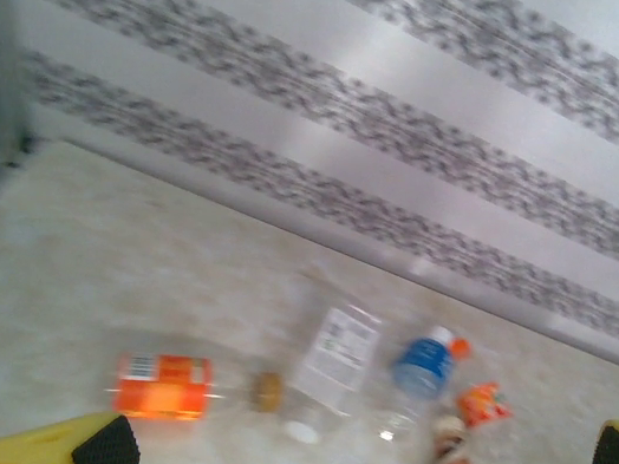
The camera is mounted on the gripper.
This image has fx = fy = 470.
Should the hand be moved left or right to match up with the orange-labelled bottle? Tell me briefly.
From what I can see, left.
how much further forward from the fingertips to the orange-labelled bottle
Tell me briefly.
That'd be 9.8 inches.
